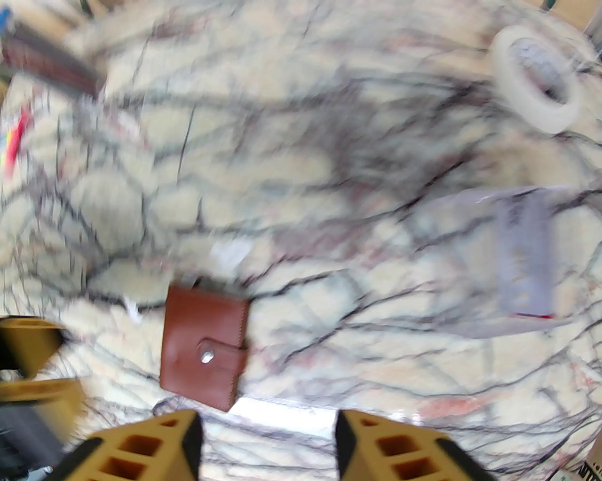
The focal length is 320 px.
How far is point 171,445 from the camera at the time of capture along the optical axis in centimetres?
6.2

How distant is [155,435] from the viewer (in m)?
0.065

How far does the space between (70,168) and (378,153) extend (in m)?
0.353

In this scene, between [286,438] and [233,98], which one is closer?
[286,438]

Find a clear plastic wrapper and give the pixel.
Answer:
(522, 253)

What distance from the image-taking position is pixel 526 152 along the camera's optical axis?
20.8 centimetres

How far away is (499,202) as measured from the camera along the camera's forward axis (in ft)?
0.692

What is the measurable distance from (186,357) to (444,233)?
9.50 inches

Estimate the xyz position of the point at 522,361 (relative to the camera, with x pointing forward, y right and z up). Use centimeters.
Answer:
(19.6, 22.9, -10.8)

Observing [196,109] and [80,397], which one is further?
[196,109]

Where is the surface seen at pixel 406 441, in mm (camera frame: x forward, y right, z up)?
(64, 35, -52)

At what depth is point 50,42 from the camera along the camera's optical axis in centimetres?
22.7

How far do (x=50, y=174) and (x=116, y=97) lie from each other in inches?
5.55

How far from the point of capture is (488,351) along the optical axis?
0.207m

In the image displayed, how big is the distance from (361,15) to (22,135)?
0.534 m

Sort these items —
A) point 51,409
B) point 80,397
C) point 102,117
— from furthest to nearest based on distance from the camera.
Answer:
1. point 102,117
2. point 80,397
3. point 51,409

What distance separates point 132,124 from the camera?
12.06 inches

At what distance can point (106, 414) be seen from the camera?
11.50 inches
